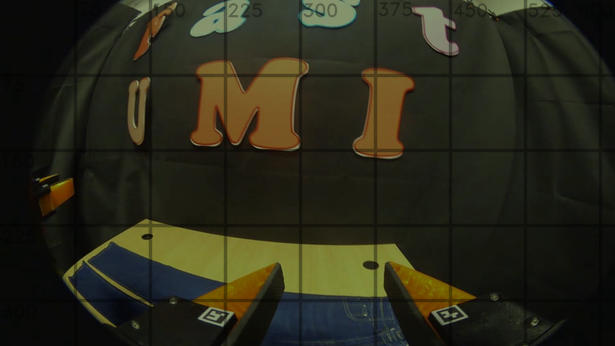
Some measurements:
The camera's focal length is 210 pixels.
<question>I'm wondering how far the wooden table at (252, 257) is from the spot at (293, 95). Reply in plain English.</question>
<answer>Approximately 580 mm.</answer>
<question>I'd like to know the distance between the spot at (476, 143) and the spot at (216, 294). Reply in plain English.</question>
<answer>Somewhere around 796 mm.</answer>
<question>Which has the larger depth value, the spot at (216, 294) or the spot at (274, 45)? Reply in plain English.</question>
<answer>The farther one is the spot at (274, 45).</answer>
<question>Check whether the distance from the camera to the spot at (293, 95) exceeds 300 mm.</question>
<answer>Yes.</answer>
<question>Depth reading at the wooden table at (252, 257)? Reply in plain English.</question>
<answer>Roughly 612 mm from the viewpoint.</answer>
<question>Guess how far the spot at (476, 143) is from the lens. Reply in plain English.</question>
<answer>About 527 mm from the camera.</answer>
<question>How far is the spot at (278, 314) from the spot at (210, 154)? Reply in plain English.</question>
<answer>approx 542 mm</answer>
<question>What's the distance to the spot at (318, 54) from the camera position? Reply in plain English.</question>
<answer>I'd estimate 492 mm.</answer>
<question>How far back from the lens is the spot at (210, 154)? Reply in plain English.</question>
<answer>603 mm or so.</answer>
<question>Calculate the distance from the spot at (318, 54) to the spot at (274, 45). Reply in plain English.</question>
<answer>Around 137 mm, point to point.</answer>
